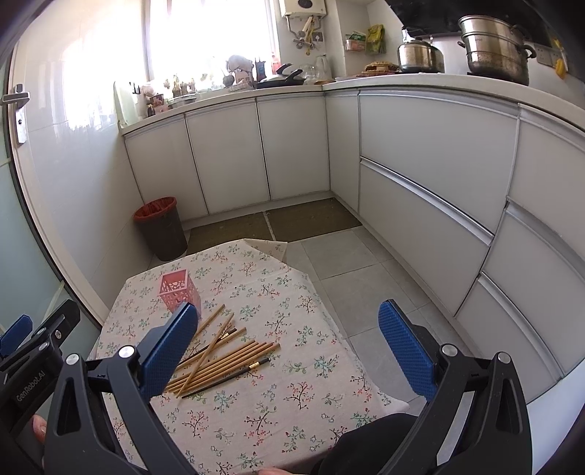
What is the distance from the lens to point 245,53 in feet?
4.239

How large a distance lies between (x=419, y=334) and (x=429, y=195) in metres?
0.677

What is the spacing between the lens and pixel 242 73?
1297 mm

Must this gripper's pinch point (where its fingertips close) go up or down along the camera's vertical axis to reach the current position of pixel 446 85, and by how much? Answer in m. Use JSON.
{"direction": "up", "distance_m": 0.433}

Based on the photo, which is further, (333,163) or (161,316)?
(333,163)

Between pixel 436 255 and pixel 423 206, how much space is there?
16.9 centimetres

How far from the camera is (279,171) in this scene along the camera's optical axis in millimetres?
1317

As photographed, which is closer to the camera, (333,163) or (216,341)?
(216,341)

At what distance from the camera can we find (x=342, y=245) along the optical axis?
1.095 m

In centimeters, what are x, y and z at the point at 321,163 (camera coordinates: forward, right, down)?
(134.6, 20.3, -48.7)

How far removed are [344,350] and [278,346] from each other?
0.437 feet

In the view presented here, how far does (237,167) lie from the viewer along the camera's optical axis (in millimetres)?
1232

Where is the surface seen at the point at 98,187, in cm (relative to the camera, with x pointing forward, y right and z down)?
(71.4, -84.4, -23.8)

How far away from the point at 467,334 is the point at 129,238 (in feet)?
4.917

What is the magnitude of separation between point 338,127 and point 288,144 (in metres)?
0.310

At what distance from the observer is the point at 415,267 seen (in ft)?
2.515

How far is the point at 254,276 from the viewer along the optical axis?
1.994ft

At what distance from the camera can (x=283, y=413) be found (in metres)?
0.302

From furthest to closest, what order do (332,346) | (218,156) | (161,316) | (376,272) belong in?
(218,156)
(376,272)
(161,316)
(332,346)

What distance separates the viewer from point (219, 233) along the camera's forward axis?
1.310 metres

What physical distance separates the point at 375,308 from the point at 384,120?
2.310 feet

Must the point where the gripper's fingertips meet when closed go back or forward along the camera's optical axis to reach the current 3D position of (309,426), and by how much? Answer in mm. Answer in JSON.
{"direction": "forward", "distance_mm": 148}

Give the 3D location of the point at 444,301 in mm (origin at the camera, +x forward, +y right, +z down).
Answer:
(613, 531, 206)

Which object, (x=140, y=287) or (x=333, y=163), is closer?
(x=140, y=287)

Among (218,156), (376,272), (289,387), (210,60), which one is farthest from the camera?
(210,60)

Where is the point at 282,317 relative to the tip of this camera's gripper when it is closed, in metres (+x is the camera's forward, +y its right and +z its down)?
(0.352, -0.015, 0.132)

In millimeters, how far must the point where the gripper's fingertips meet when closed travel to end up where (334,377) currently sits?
315
